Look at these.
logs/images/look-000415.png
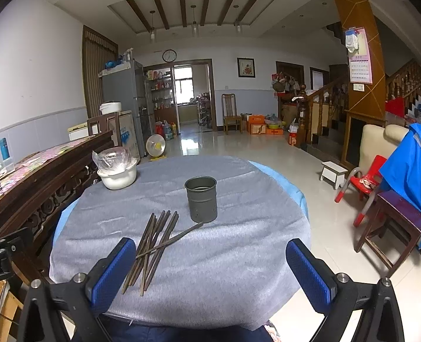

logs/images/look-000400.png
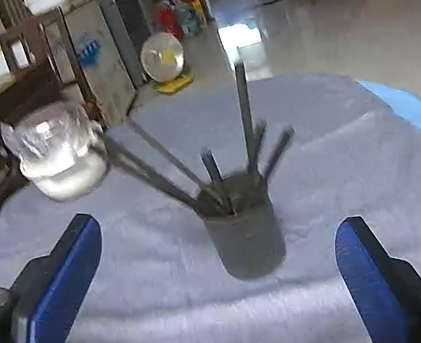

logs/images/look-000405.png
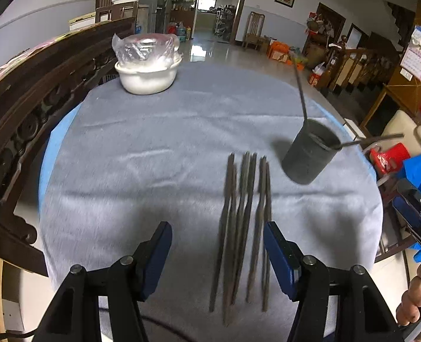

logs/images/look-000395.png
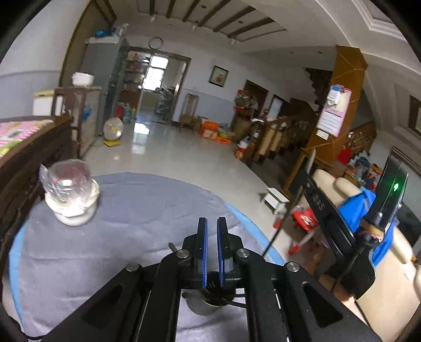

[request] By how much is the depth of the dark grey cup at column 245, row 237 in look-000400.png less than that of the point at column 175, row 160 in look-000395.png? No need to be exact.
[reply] 78 in
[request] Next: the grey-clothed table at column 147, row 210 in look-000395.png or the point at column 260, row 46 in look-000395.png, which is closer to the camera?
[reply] the grey-clothed table at column 147, row 210 in look-000395.png
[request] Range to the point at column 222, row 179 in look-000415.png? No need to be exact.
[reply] 27 in
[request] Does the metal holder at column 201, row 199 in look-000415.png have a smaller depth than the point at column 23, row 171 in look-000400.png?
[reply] yes
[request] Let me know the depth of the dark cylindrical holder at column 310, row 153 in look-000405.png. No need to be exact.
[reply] 10 in
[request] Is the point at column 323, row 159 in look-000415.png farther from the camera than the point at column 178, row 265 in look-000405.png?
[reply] yes
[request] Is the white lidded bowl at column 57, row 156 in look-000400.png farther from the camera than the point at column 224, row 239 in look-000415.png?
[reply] yes
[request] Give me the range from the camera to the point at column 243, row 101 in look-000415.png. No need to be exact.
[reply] 174 in
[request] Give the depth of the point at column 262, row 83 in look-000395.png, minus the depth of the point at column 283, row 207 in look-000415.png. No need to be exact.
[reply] 145 in
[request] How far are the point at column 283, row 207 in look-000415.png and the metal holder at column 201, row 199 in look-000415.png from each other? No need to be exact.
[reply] 9 in
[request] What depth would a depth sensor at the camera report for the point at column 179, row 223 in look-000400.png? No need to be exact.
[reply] 22 in
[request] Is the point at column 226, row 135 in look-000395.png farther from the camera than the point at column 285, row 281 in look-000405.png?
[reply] yes
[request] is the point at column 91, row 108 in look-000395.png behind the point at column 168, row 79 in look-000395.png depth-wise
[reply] no
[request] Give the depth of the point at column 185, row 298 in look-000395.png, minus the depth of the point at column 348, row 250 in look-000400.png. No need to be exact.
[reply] 7 in
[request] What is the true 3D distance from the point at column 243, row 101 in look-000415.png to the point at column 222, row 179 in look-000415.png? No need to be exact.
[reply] 167 in
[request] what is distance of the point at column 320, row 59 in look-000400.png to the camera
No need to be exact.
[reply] 95 in
